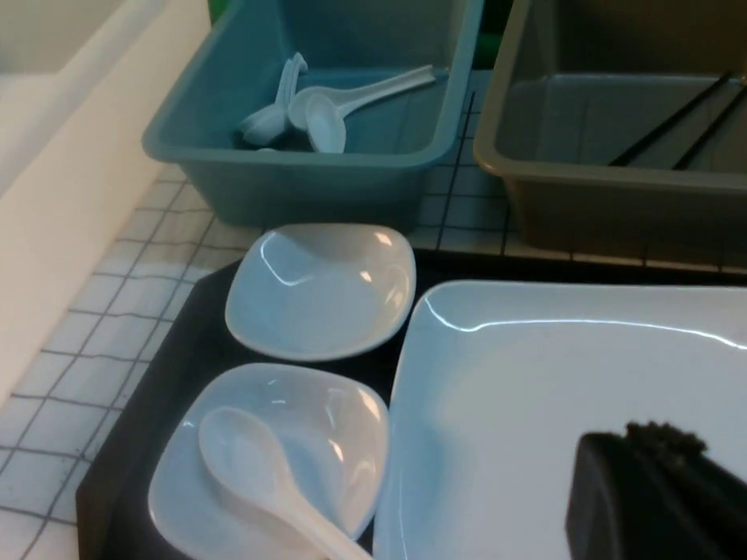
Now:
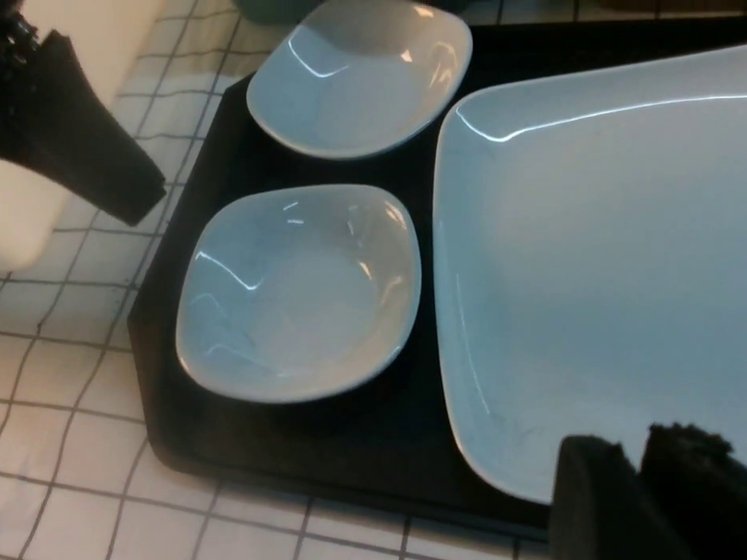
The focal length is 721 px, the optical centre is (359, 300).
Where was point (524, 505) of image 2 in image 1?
out of view
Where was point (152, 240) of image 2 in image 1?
[107, 413]
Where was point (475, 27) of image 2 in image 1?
[417, 250]
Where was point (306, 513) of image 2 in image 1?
out of view
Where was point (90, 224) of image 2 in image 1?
[48, 392]
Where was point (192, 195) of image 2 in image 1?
[156, 373]
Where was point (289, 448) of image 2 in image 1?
out of view
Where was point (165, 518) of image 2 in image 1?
out of view
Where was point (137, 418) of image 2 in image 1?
out of view
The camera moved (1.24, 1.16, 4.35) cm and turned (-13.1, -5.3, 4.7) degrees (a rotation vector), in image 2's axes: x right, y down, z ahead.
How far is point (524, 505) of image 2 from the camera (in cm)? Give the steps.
Same point in image 1: out of view, so can't triangulate
Depth by eye ~ 32.1 cm
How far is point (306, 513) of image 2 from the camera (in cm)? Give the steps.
Same point in image 1: out of view, so can't triangulate
Depth by eye ~ 35.0 cm
